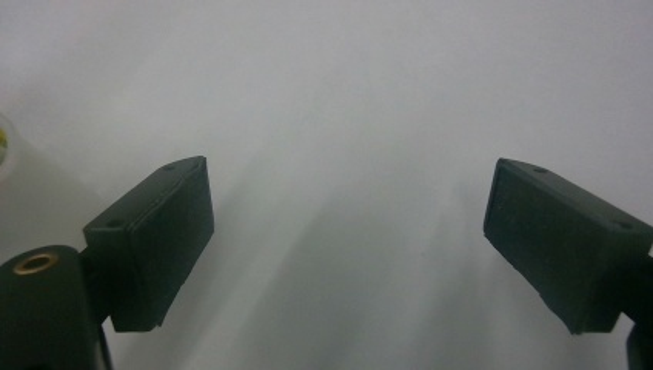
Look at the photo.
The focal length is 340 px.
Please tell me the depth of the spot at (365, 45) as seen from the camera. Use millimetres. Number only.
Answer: 168
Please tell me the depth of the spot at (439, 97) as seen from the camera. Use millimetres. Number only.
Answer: 145
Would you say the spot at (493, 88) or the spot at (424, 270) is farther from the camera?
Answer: spot at (493, 88)
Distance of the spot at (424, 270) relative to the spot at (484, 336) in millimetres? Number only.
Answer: 26
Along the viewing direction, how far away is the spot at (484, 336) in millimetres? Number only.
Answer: 100
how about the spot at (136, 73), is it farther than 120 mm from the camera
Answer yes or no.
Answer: Yes
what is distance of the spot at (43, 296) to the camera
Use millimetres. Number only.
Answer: 56
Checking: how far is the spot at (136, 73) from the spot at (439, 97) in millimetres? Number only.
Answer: 165
